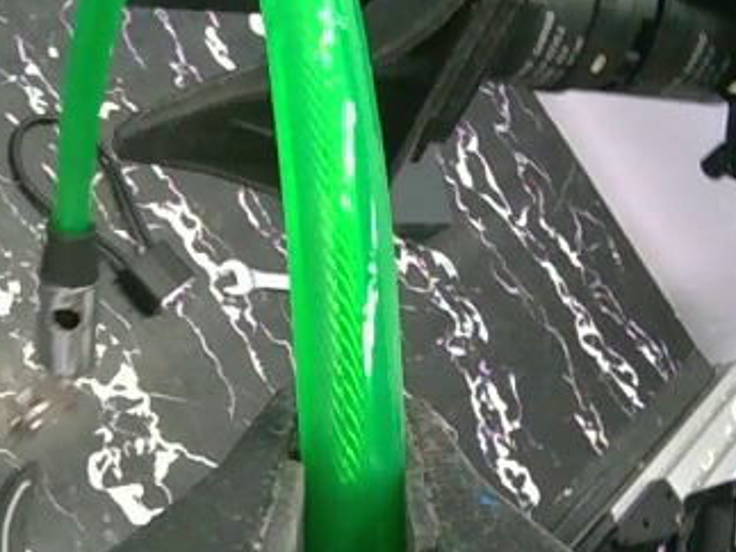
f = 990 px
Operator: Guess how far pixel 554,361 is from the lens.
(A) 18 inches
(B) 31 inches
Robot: B
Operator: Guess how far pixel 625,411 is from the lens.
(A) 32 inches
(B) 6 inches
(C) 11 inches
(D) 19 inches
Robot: A
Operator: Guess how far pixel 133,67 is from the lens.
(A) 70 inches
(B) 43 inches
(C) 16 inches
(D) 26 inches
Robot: D
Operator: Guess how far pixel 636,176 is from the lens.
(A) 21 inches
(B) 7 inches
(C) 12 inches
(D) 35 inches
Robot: D
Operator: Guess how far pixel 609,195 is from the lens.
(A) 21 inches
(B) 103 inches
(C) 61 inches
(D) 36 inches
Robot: D
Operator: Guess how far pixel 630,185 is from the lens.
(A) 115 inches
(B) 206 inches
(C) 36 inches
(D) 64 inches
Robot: C
